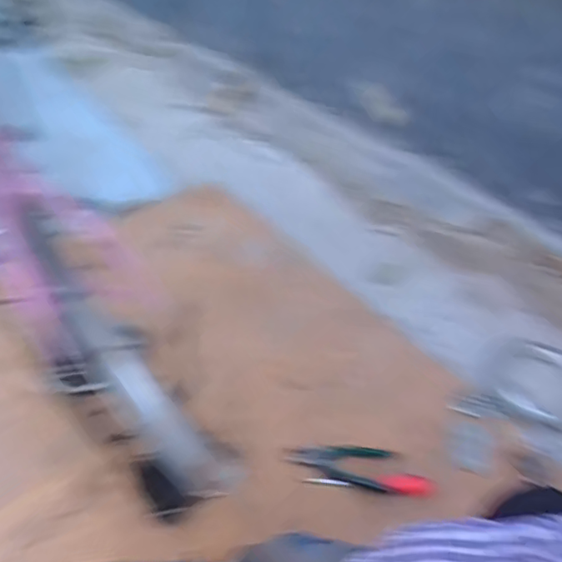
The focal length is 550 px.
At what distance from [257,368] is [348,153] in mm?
967

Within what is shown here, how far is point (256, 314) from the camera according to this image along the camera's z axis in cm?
115.6

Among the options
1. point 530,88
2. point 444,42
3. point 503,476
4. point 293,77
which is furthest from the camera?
point 293,77

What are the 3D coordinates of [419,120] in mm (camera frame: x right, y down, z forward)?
(393, -454, 1553)

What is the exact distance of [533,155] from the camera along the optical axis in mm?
1328

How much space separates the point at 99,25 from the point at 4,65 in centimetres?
38.8

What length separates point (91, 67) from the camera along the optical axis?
7.157ft

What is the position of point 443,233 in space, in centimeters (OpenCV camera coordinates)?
(42.4, -12.5, 143.5)

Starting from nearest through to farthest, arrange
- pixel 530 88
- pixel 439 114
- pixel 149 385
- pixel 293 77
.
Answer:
pixel 149 385
pixel 530 88
pixel 439 114
pixel 293 77

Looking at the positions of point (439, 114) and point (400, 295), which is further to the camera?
point (439, 114)

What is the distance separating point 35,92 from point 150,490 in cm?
182.1

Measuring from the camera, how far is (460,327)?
122.4cm

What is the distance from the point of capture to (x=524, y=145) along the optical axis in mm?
1334

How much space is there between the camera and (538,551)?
368 mm

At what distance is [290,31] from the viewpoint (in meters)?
1.69

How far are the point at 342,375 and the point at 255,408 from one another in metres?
0.19

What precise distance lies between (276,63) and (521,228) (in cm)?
95.0

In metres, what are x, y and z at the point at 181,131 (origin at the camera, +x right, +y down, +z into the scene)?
(-0.352, -0.529, 1.938)

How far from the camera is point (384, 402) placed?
1070 millimetres

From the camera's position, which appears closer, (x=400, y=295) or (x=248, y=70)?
(x=400, y=295)

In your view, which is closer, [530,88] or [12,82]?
[530,88]

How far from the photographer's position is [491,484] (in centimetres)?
94.4

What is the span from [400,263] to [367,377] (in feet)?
1.17
